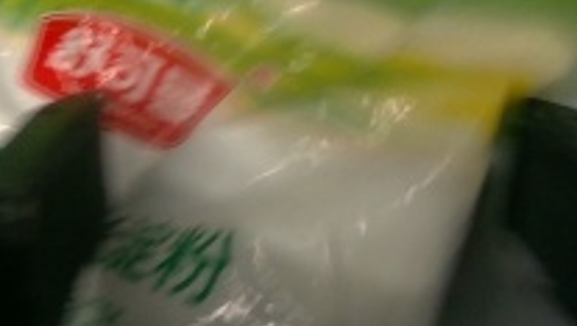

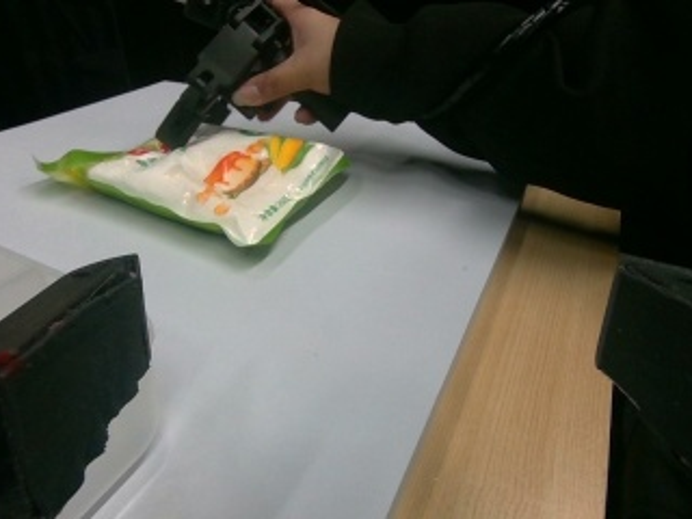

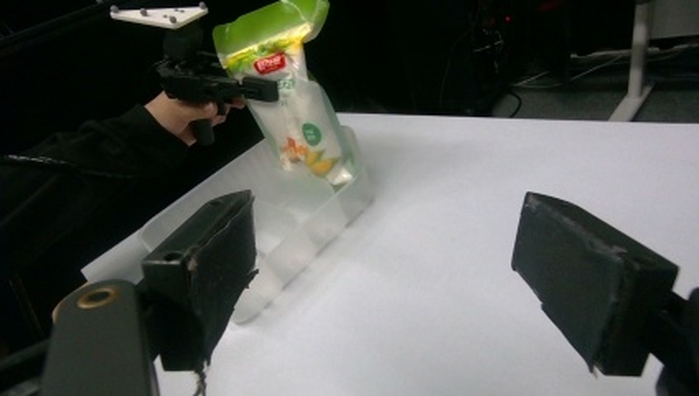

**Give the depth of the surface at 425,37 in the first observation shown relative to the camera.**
~3.9 inches.

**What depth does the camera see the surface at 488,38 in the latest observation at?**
~68.4 inches.

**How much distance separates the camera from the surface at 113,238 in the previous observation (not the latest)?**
~11.8 inches.

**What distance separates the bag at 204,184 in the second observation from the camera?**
~12.8 inches.

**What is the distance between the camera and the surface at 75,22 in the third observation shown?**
~35.4 inches.

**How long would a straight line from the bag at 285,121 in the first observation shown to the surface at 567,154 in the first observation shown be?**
~1.5 inches.

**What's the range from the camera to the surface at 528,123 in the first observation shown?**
~3.5 inches.

